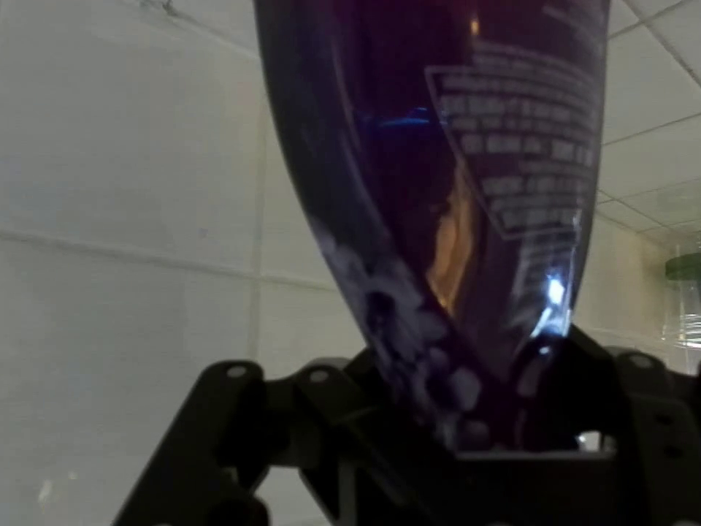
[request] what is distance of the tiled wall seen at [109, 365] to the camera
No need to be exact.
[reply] The camera sees the tiled wall seen at [109, 365] at a depth of 8 inches.
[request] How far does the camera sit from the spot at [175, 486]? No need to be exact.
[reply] The depth of the spot at [175, 486] is 3 inches.
